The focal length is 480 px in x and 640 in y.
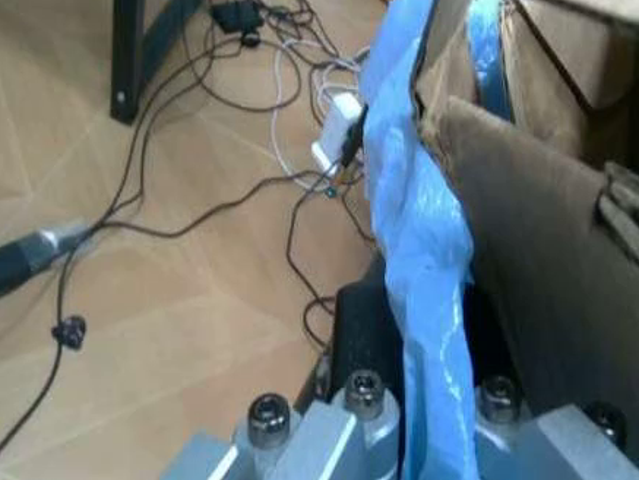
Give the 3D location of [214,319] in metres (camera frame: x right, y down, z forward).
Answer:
(-0.215, 0.126, 0.996)

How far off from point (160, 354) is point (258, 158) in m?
0.509

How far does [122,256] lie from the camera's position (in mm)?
1003

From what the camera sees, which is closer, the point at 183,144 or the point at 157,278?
the point at 157,278

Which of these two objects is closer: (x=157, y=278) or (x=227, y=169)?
(x=157, y=278)

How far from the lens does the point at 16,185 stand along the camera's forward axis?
3.322 ft

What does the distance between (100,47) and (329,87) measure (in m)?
0.661

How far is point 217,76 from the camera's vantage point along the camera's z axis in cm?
140.1

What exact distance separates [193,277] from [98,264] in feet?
0.586

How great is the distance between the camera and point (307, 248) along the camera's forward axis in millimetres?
1184

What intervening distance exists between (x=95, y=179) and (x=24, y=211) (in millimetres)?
145

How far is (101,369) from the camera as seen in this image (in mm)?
870

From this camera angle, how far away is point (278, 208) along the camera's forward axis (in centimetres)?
122.1

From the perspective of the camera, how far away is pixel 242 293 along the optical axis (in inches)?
41.34

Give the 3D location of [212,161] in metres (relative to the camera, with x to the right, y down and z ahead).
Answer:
(-0.264, -0.144, 1.228)

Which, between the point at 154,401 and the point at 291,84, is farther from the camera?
the point at 291,84

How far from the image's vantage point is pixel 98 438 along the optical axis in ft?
2.650

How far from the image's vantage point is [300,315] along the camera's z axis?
1.072 meters

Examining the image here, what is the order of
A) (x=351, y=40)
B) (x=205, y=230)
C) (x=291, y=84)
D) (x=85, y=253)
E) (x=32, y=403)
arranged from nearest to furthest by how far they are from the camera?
(x=32, y=403) < (x=85, y=253) < (x=205, y=230) < (x=291, y=84) < (x=351, y=40)

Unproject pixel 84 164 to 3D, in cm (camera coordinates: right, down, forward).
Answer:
(-51.0, -12.1, 109.2)

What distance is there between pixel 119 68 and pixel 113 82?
0.039m

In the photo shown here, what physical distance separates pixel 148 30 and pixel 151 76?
9.4 centimetres

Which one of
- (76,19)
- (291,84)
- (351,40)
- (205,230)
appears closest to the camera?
(205,230)
